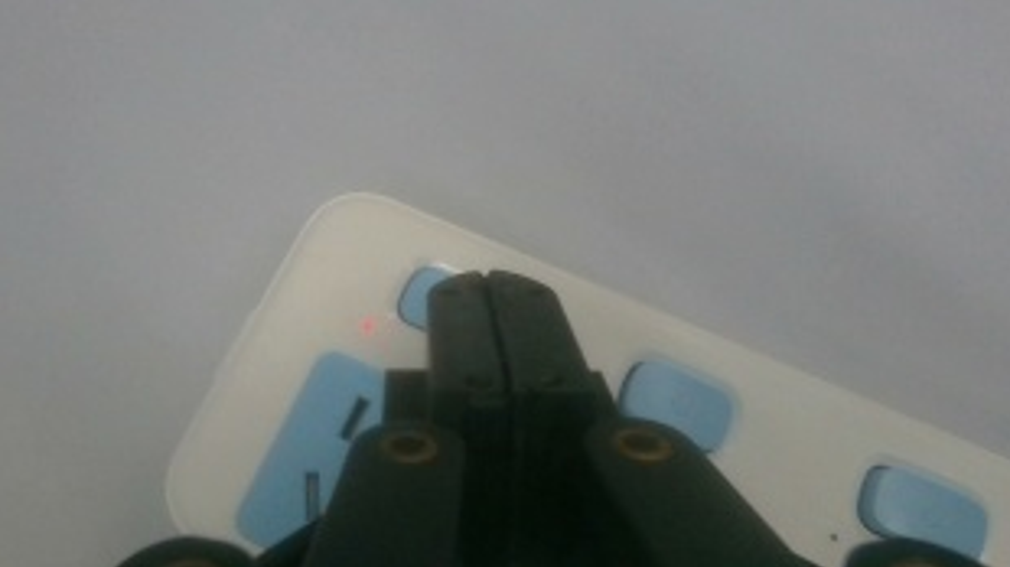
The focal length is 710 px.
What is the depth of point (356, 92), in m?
0.179
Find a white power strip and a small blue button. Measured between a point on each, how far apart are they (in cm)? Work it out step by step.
White power strip: pixel (848, 470), depth ≈ 11.9 cm
Small blue button: pixel (913, 506), depth ≈ 11.5 cm
Offset in the image plane ≈ 1.0 cm
Depth offset = 11.9 - 11.5 = 0.4 cm
Straight-line distance = sqrt(offset in the image plane^2 + depth offset^2) = sqrt(1.0^2 + 0.4^2) = 1.1 cm
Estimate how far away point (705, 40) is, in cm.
18.3
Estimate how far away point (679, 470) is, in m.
0.068
